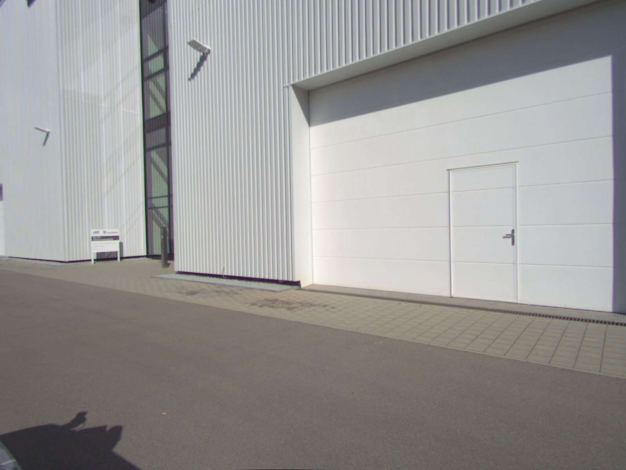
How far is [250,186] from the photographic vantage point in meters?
9.30

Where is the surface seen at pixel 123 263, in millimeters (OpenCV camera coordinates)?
(-8848, 1293, 17639)

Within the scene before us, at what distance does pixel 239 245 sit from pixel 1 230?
23921 mm

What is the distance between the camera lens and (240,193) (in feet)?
31.4

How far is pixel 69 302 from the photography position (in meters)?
8.04

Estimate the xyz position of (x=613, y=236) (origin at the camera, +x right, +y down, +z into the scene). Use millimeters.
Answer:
(4262, 19, 5875)

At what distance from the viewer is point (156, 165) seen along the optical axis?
20.0m

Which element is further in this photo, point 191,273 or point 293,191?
point 191,273

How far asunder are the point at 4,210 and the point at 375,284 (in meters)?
24.0

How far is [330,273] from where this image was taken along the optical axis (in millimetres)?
8815

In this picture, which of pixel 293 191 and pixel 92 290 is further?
pixel 92 290

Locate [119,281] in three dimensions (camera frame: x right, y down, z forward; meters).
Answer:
(-5.53, 1.30, 10.80)

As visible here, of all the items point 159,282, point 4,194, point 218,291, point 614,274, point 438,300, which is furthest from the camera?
point 4,194

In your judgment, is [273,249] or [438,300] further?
[273,249]

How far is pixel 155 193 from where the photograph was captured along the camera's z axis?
65.4ft

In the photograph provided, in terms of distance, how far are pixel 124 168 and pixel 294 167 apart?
13.6 m

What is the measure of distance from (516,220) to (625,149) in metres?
1.63

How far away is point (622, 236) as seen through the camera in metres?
5.81

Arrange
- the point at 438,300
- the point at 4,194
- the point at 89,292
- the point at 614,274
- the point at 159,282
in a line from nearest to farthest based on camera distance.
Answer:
1. the point at 614,274
2. the point at 438,300
3. the point at 89,292
4. the point at 159,282
5. the point at 4,194

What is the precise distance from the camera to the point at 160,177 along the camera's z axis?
66.5ft

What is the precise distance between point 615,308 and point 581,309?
0.39m

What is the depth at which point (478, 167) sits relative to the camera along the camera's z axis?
6905 mm

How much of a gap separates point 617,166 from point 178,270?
12.3m
